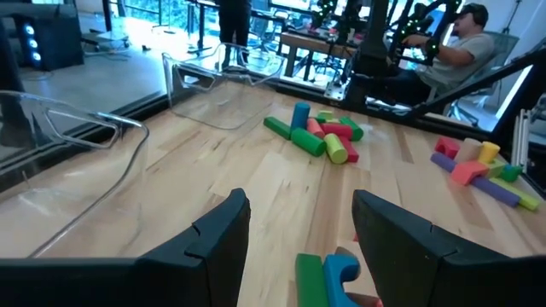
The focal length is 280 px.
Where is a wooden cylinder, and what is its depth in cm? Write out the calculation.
Pixel: (469, 152)
Opposite edges: (460, 148), (478, 156)
Size in pixels = sqrt((478 - 460)^2 + (156 - 148)^2) = 20 px
True size ≈ 3.5 cm
Distance from the camera = focal length * true size / size in pixels = 280 * 3.5 / 20 = 49.0 cm
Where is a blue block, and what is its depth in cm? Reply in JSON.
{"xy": [342, 265], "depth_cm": 25.4}
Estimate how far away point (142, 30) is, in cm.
414.4
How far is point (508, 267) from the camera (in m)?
0.043
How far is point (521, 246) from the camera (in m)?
0.370
